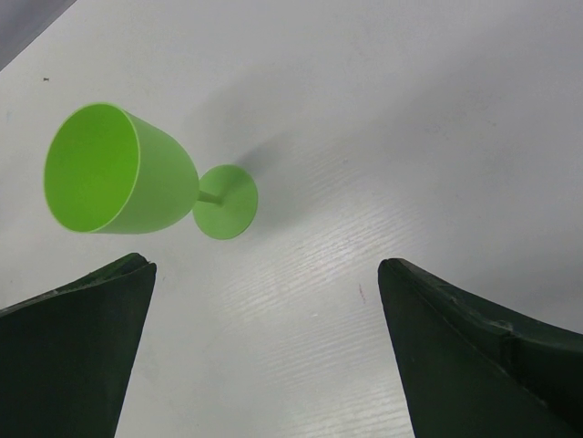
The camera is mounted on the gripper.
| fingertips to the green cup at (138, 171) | 11.5 cm |
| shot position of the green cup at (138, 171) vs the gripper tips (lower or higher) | higher |
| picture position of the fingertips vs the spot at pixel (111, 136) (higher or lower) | lower |
